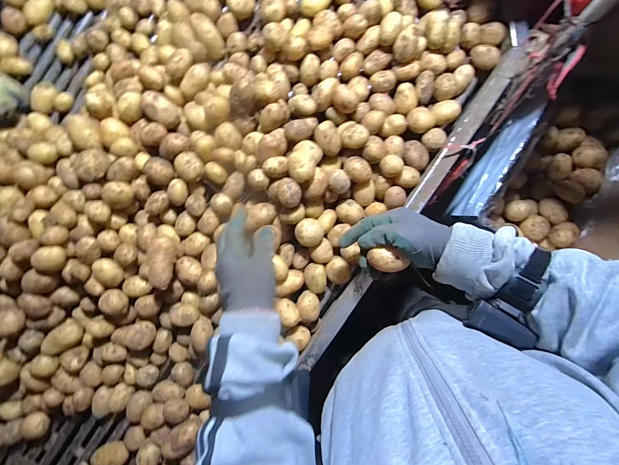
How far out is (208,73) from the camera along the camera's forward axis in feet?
1.921

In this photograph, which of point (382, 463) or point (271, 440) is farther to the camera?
point (271, 440)

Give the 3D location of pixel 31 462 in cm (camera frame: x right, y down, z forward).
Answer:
(-54.8, 45.2, 60.5)

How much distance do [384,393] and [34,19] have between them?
37.74 inches

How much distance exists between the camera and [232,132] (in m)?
0.553

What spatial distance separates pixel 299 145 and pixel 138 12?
44.9cm

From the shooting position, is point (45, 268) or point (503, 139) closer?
point (45, 268)

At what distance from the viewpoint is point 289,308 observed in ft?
1.742

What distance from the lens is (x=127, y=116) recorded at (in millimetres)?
568

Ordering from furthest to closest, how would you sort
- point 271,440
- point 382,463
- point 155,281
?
point 155,281 → point 271,440 → point 382,463

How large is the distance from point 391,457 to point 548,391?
12.4cm

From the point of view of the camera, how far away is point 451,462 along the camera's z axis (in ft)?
0.662

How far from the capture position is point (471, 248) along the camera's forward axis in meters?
0.371

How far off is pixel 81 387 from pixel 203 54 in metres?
0.677

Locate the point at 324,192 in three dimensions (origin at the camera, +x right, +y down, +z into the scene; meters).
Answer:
(0.027, -0.070, 0.545)

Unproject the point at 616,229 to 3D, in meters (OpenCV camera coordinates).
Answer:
(0.538, -0.006, 0.539)

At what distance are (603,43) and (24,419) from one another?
1394 mm

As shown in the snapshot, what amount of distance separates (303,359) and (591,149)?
2.345ft

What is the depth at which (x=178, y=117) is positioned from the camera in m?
0.573

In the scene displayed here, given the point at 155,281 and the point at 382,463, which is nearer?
the point at 382,463

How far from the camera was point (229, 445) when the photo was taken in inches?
12.42

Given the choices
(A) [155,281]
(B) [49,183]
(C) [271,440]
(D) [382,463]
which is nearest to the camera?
(D) [382,463]

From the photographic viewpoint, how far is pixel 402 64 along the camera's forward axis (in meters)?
0.554
